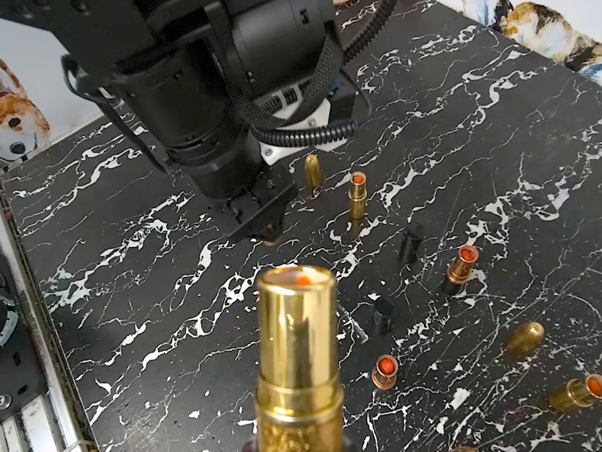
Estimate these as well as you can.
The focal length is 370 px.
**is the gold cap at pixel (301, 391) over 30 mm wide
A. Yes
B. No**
B.

